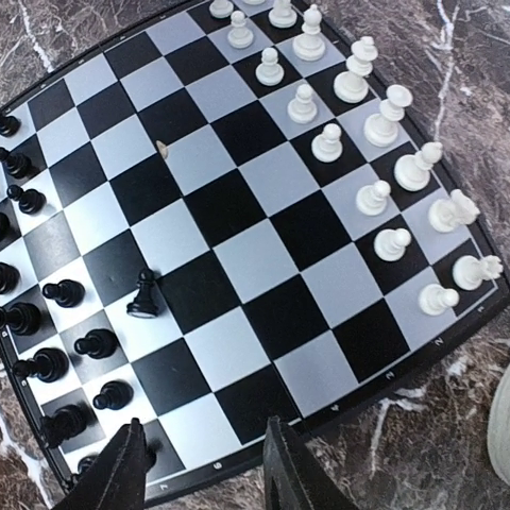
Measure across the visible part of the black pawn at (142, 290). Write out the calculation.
Actual span ≈ 2.3 cm
Opposite edges: (142, 270), (142, 317)
Span in the image = 317 − 270 = 47 px
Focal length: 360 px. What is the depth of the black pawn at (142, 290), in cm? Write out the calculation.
Distance from the camera = focal length × actual span ÷ span in the image = 360 × 2.3 ÷ 47 = 17.6 cm
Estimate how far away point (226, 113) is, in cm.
19.3
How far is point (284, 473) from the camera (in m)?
0.07
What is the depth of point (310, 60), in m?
0.19
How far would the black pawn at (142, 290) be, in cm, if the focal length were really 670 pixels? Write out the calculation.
Distance from the camera = focal length × actual span ÷ span in the image = 670 × 2.3 ÷ 47 = 32.8 cm
